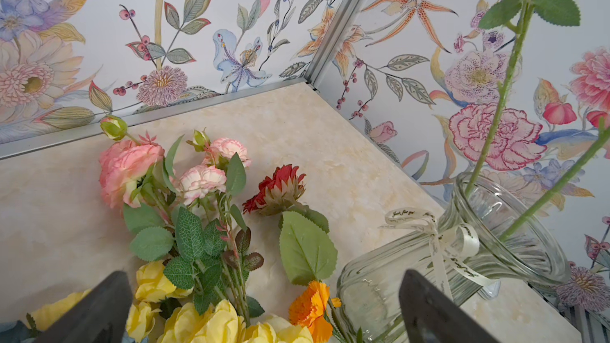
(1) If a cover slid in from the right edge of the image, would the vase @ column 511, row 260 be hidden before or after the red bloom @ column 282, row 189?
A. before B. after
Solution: A
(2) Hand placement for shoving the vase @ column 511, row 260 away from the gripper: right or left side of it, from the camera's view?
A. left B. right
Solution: A
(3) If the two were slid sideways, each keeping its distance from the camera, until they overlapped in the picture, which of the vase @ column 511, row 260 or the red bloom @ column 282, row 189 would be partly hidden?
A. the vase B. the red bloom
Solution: B
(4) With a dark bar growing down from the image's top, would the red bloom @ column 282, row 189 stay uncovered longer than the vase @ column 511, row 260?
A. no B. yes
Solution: A
